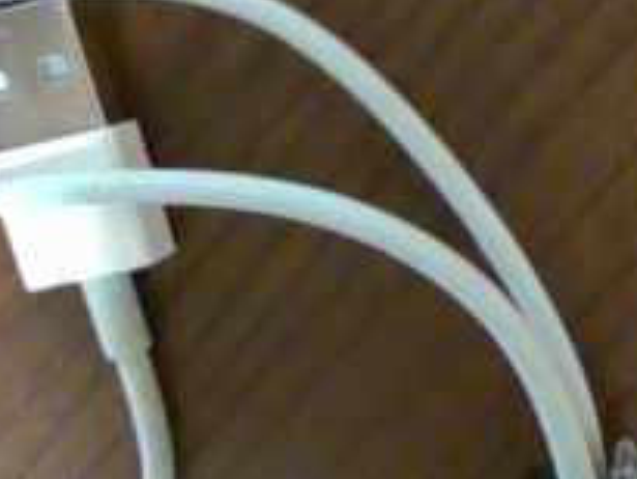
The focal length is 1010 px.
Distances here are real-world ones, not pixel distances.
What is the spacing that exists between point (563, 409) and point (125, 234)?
1.73 inches

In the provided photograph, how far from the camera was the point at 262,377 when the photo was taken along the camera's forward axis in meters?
0.10

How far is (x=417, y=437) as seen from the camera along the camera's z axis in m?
0.10

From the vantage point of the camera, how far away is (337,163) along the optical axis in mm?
96

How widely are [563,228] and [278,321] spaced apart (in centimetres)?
2.9

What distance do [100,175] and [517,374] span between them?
0.141 feet

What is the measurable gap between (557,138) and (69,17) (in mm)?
46

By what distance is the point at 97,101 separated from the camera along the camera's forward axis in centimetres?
10.1

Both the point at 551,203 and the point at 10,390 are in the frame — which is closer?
the point at 551,203

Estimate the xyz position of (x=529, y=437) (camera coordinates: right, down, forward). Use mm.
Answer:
(20, 19, 94)

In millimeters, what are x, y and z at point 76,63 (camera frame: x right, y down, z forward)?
(-21, -16, 100)

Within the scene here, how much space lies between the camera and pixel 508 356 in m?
0.09

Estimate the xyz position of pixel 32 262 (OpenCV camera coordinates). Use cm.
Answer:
(-2.6, 0.2, 10.4)

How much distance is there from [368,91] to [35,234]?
3.4 centimetres

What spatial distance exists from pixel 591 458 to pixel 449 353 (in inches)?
0.65

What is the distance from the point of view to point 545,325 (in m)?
0.09

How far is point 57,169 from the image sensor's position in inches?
4.03

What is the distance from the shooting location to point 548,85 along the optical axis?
89mm

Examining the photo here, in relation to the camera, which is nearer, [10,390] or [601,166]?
[601,166]

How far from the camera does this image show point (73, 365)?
0.11 metres
